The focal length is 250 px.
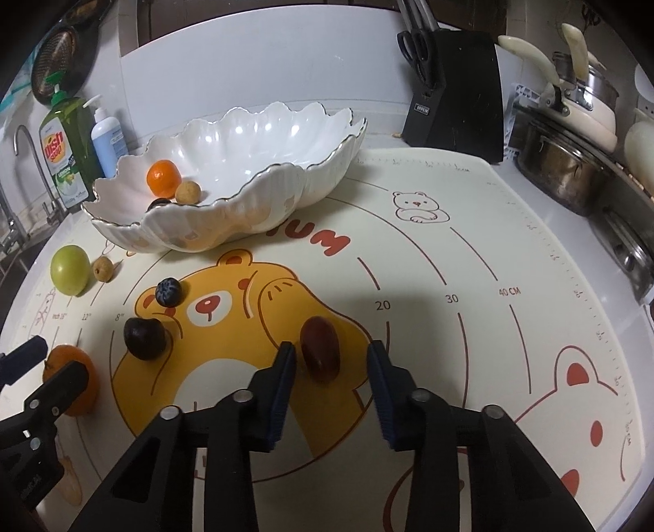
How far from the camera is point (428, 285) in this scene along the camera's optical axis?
16.3 cm

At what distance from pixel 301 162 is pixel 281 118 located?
9.2 cm

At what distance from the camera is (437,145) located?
0.31 meters

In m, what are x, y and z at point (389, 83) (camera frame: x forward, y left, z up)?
(0.326, -0.101, 0.340)

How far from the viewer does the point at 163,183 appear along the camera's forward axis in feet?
0.69

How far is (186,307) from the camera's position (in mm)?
150

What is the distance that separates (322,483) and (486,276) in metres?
0.18

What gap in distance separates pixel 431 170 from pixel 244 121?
263 millimetres

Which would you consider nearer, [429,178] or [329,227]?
[329,227]

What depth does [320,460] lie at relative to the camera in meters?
0.09

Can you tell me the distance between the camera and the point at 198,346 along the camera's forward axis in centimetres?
13.2

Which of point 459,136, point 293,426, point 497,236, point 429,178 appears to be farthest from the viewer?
point 459,136

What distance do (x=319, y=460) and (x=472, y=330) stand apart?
11.6cm

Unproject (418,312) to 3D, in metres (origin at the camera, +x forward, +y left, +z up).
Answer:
(0.148, -0.055, -0.019)

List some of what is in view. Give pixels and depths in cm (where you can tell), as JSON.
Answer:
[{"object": "dish soap bottle", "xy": [65, 155]}, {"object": "knife block", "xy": [455, 94], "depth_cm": 24.5}, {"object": "red date", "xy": [320, 352], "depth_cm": 11.7}, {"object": "bowl", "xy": [229, 163], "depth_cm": 28.4}]

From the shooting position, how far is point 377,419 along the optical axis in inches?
4.23

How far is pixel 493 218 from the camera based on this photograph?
22.2 centimetres

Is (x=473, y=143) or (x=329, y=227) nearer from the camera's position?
(x=329, y=227)
